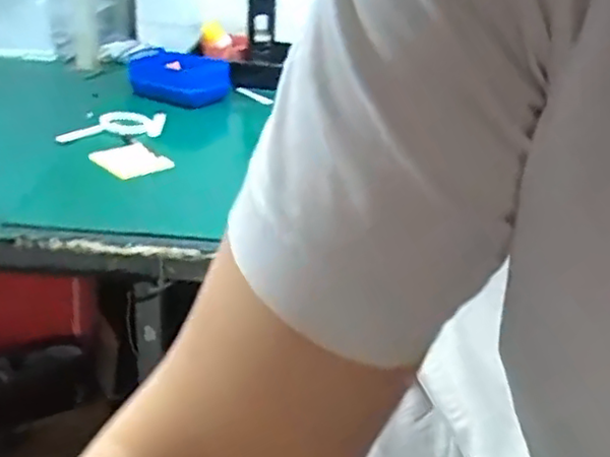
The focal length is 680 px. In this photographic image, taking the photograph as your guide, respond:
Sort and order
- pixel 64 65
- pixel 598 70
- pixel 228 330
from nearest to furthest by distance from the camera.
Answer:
1. pixel 598 70
2. pixel 228 330
3. pixel 64 65

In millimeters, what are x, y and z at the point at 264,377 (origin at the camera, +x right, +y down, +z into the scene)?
(-14, 50, 231)

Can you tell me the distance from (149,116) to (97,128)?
13.3 centimetres

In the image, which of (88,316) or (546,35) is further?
(88,316)

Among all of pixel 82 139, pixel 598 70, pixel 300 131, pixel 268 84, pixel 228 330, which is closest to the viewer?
pixel 598 70

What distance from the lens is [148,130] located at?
1.318m

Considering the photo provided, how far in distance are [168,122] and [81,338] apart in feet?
1.489

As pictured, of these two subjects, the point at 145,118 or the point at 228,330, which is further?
the point at 145,118

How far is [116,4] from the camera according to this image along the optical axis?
1.939 metres

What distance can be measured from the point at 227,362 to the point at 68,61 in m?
1.700

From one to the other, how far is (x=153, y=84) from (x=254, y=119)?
0.229m

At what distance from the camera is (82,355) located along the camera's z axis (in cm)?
135.2

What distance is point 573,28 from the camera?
174mm

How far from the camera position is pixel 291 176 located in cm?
20.9

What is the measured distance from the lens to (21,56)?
168.3 cm

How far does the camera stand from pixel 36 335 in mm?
1323

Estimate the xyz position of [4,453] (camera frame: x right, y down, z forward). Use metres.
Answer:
(-0.532, 0.399, 1.225)

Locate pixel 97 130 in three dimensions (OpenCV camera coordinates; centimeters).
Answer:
(-38.0, -17.9, 125.7)

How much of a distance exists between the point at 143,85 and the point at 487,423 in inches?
48.67

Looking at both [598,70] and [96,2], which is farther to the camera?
[96,2]

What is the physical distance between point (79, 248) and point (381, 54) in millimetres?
799

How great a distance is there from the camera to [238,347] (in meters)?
0.231

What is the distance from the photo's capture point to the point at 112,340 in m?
1.288
